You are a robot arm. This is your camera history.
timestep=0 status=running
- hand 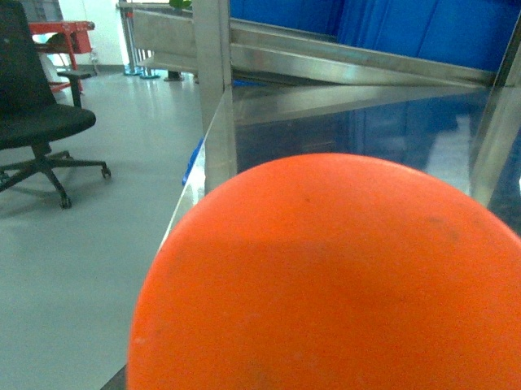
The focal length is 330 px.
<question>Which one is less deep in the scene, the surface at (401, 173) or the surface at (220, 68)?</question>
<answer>The surface at (401, 173) is nearer the lens.</answer>
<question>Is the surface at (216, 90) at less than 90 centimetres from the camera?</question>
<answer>Yes</answer>
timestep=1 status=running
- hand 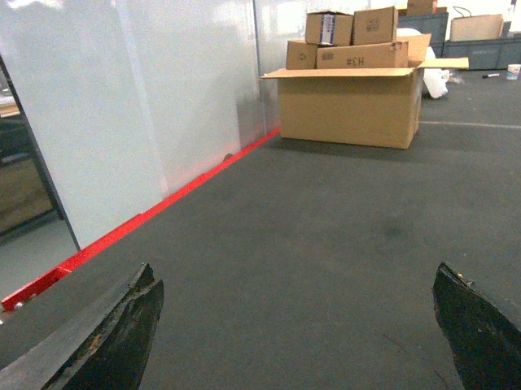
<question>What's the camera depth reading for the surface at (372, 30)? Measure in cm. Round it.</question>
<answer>101 centimetres, roughly.</answer>
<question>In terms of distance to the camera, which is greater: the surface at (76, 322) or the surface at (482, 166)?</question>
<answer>The surface at (482, 166) is further.</answer>
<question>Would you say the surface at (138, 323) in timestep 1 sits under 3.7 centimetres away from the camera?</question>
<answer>No</answer>
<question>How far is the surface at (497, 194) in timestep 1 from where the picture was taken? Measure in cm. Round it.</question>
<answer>Close to 75 centimetres.</answer>
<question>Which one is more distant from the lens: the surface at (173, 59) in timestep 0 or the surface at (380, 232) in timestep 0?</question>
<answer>That's the surface at (173, 59) in timestep 0.</answer>
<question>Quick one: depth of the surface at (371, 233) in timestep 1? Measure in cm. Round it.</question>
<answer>Roughly 65 centimetres from the viewpoint.</answer>
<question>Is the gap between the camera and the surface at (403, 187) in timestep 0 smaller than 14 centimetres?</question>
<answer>Yes</answer>
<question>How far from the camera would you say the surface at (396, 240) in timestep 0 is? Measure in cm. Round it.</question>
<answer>6 centimetres from the camera.</answer>
